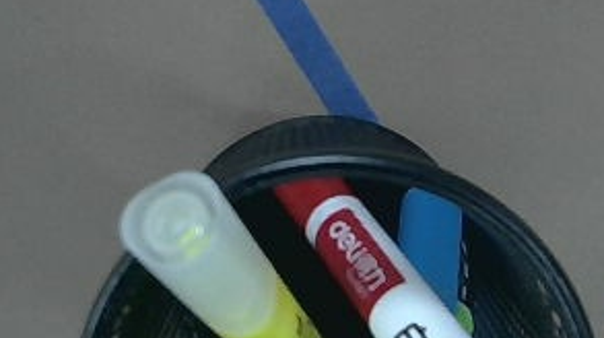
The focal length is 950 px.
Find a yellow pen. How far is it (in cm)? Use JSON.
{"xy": [182, 231], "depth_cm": 13.9}
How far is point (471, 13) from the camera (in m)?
0.247
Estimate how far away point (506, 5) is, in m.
0.247
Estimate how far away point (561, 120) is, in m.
0.251
